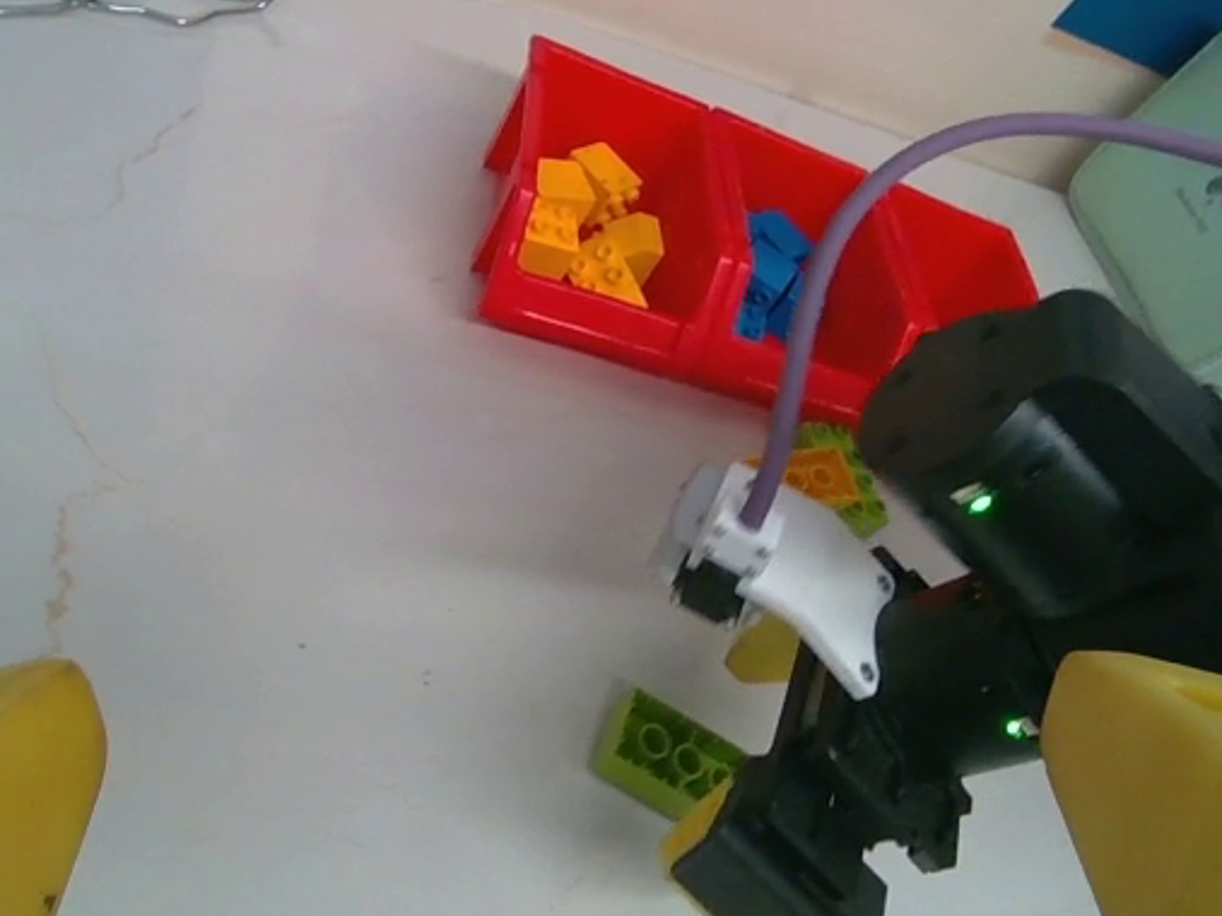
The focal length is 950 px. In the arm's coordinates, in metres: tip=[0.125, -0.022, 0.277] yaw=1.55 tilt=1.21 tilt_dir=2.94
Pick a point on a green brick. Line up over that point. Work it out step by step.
Green brick: pixel (659, 758)
Going straight down, the gripper lands: below the picture
Error right in the picture ≈ 0.151 m
Error up in the picture ≈ 0.090 m
Picture right, in the arm's axes = (cos(yaw), sin(yaw)) = (cos(1.55), sin(1.55)) = (0.021, 1.000)
Picture up, in the arm's axes = (-sin(yaw), cos(yaw)) = (-1.000, 0.021)
Move = error right × picture right + error up × picture up = 0.151 × (0.021, 1.000) + 0.090 × (-1.000, 0.021) = (-0.087, 0.153) m
Target = tip + move = (0.125, -0.022) + (-0.087, 0.153) = (0.038, 0.131) m
Length of the move = √((-0.087)² + 0.153²) = 0.176 m
Lined up before the move (within 0.02 m)? 0.176 ≥ 0.02, so no
